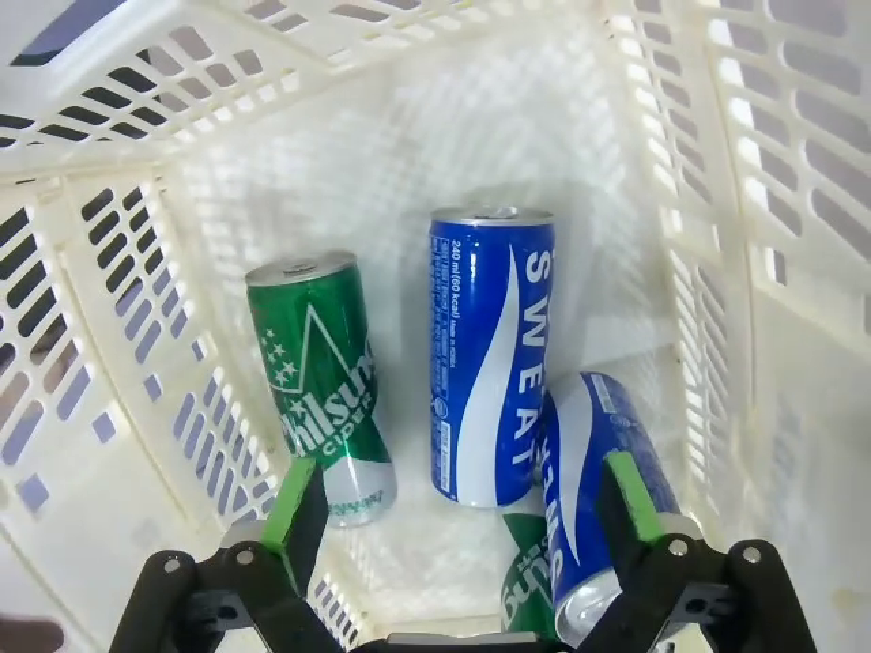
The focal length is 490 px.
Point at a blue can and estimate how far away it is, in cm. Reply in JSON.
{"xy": [487, 354], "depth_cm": 19.0}
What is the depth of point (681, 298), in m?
0.207
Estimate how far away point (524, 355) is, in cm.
19.4
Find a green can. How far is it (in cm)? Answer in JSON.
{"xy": [321, 381], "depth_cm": 20.6}
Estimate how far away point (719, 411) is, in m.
0.182
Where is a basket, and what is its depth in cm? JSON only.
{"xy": [408, 163], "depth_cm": 21.6}
